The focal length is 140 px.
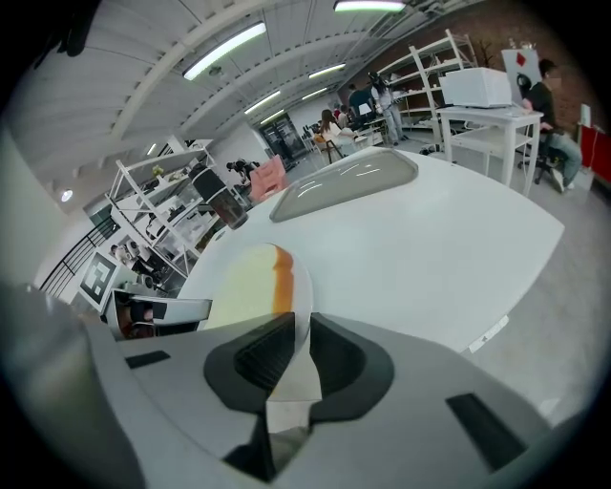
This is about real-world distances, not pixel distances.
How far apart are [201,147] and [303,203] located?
3533mm

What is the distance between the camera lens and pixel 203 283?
0.34 m

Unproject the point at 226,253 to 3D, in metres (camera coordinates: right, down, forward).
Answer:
(-0.230, 0.035, 0.397)

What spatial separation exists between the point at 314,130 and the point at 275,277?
244.51 inches

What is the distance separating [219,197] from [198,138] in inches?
211.10

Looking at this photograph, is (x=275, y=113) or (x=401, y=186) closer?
(x=401, y=186)

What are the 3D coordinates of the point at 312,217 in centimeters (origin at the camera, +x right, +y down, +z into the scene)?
(1.7, -5.1, 29.7)

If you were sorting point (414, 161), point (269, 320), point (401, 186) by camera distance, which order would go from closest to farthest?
point (269, 320) → point (401, 186) → point (414, 161)

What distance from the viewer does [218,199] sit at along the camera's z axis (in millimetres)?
434

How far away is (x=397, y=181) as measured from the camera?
0.764ft

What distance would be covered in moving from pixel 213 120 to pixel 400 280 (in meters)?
5.58

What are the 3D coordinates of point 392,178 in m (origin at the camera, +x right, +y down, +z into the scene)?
(0.179, -0.129, 0.251)

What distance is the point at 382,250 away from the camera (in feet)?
0.53

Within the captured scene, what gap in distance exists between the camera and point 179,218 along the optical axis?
4.647 ft

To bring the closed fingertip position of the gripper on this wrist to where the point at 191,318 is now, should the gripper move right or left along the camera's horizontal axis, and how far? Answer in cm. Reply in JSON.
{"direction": "left", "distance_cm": 12.7}

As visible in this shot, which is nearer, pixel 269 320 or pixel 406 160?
pixel 269 320

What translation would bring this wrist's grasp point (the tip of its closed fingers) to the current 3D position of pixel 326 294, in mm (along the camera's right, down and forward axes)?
(32, 8, 52)

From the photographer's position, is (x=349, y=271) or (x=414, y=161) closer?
(x=349, y=271)

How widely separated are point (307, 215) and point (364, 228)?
0.14 m

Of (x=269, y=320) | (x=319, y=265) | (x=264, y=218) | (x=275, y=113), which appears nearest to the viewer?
(x=269, y=320)

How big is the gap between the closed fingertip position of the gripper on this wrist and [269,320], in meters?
0.02

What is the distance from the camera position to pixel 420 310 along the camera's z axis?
99 millimetres

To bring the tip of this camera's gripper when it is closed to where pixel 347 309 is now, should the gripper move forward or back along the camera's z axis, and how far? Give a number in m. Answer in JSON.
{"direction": "forward", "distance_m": 0.028}

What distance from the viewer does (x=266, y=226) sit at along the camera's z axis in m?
0.38

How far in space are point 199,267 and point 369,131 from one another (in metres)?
4.03

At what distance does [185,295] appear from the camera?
0.35 meters

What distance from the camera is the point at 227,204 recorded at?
459mm
